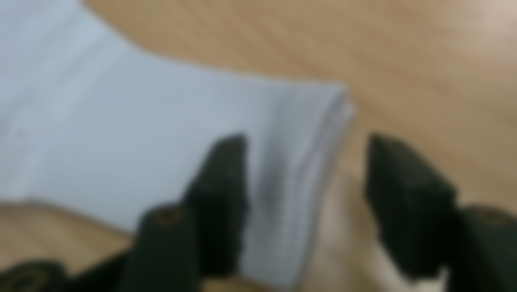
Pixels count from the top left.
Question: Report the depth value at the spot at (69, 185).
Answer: Around 102 millimetres.

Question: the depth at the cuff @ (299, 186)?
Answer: Around 89 millimetres.

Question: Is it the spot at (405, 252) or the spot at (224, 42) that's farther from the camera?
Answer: The spot at (224, 42).

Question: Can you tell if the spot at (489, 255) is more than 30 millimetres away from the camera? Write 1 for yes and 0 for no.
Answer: 1

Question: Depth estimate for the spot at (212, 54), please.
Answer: Around 153 millimetres.

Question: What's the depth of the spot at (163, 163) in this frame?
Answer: Around 104 millimetres.

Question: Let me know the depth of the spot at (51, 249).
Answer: Around 125 millimetres.

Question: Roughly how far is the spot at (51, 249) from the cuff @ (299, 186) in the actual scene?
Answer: Around 98 millimetres.

